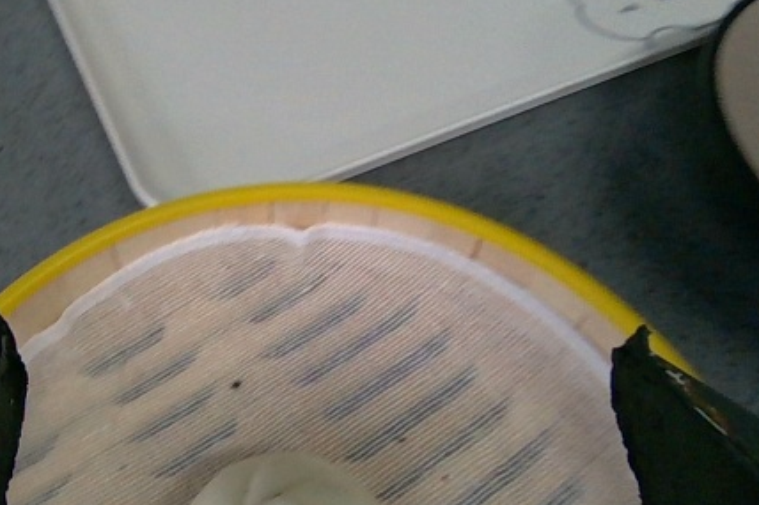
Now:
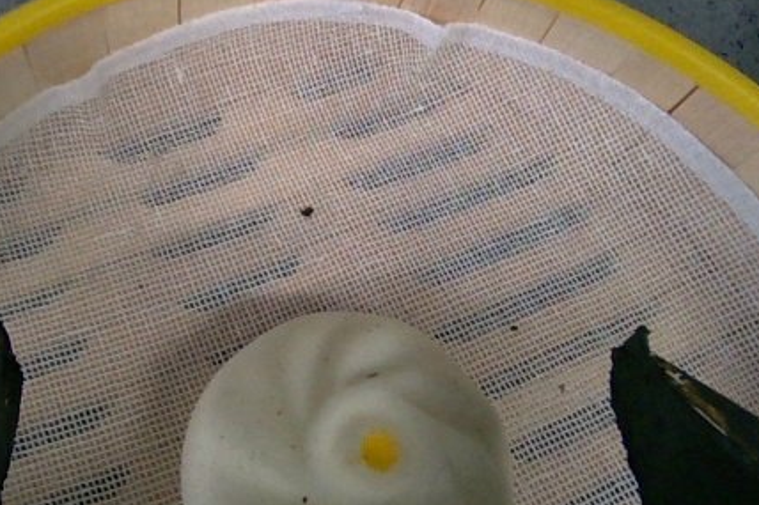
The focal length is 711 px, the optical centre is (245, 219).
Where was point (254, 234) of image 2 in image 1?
[200, 410]
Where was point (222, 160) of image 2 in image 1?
[169, 359]
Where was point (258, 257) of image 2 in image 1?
[205, 427]
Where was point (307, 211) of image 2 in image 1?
[237, 384]
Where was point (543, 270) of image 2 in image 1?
[418, 390]
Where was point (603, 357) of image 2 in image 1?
[473, 446]
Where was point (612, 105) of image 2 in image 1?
[436, 259]
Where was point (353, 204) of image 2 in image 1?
[270, 371]
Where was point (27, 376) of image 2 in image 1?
out of view
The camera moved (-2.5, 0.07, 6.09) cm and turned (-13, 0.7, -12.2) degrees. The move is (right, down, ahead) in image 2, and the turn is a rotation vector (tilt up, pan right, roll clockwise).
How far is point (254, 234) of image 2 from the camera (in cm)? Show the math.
Same point in image 1: (200, 410)
Lens distortion: small
Without the rotation = (200, 410) rotated by (13, -0.7, 12.2) degrees = (172, 231)
Disparity in x = 172 - 254 = -82 px
Pixels from centre = 172 - 245 = -73 px
Depth = (focal length * move right - pixels from centre * move ahead) / disparity = (711 * (-2.5) - (-73) * 6.09) / (-82) = (-1777.5 - (-444.57)) / (-82) = -1332.93 / (-82) = 16.3 cm
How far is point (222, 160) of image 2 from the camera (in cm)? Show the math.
Same point in image 1: (169, 359)
Lens distortion: small
Without the rotation = (169, 359) rotated by (13, -0.7, 12.2) degrees = (151, 177)
Disparity in x = 151 - 222 = -71 px
Pixels from centre = 151 - 245 = -94 px
Depth = (focal length * move right - pixels from centre * move ahead) / disparity = (711 * (-2.5) - (-94) * 6.09) / (-71) = (-1777.5 - (-572.46)) / (-71) = -1205.04 / (-71) = 17.0 cm
